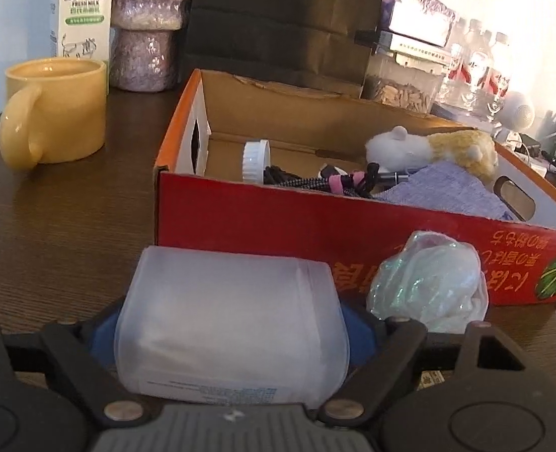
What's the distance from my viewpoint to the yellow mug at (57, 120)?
Around 0.253m.
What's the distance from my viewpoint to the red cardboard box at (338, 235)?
Around 0.175m.
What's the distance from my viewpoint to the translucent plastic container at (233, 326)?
Around 0.119m.
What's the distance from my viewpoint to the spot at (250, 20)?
Around 0.446m.
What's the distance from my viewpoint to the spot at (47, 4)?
Around 0.469m.
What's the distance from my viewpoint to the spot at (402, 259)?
Around 0.169m.
